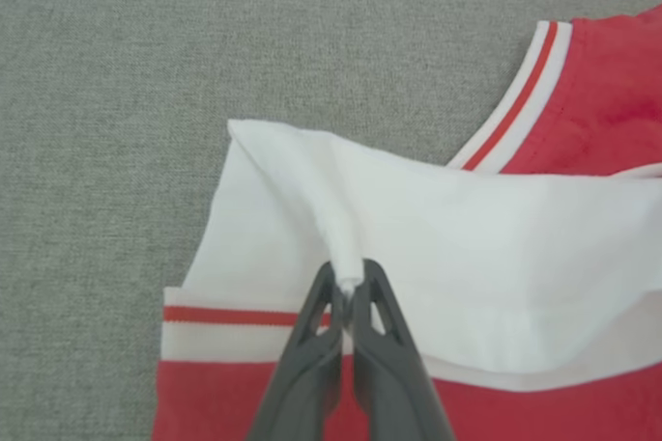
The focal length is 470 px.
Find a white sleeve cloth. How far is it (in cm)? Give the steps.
Pixel: (573, 278)
Endpoints: (451, 379), (475, 174)
Span in the image = √((475 − 451)² + (379 − 174)²) = 206 px
Real span ≈ 5.2 cm
Depth = focal length × real span / span in the image = 470 × 5.2 / 206 = 11.9 cm
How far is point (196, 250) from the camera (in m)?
0.133
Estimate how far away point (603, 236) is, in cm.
11.1
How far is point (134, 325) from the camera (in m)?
0.124
